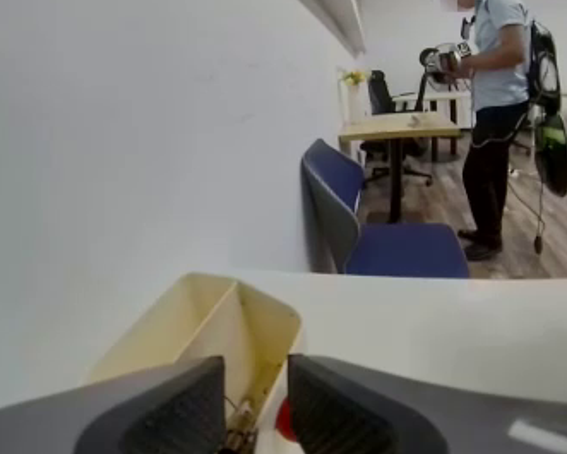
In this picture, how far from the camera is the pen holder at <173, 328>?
18 centimeters
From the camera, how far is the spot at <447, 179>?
211 centimeters
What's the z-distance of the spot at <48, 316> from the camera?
14 centimeters
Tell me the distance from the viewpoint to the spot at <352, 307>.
27 centimeters
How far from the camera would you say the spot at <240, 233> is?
40 centimeters
